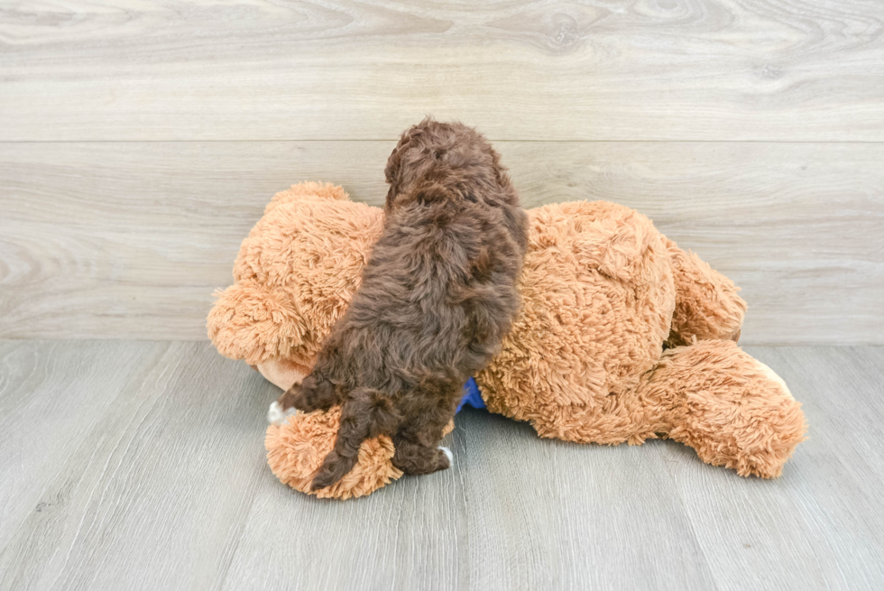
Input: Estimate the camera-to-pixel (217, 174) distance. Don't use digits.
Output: eighty centimetres
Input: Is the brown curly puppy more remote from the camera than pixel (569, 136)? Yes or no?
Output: no
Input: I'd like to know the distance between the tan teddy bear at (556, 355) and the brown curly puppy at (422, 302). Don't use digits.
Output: fifteen centimetres
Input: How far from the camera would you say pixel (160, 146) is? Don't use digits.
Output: seventy-nine centimetres
